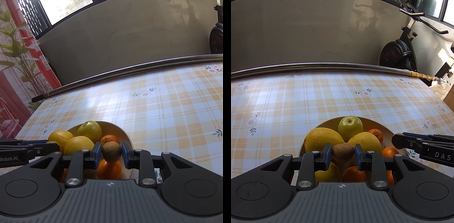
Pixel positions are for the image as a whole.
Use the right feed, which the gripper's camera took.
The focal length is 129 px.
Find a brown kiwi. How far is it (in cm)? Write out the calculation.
Pixel: (343, 152)
Edge pixels: (343, 142), (343, 163)
Span in pixels = 163 − 142 = 21 px
Actual span ≈ 2.4 cm
Distance = focal length × actual span / span in pixels = 129 × 2.4 / 21 = 14.7 cm
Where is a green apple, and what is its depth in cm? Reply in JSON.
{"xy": [350, 127], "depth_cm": 22.2}
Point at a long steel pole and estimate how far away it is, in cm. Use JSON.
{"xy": [317, 66], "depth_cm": 42.9}
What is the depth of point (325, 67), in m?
0.440
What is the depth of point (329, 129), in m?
0.199
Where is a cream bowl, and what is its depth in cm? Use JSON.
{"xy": [386, 129], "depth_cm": 25.4}
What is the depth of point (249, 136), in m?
0.213
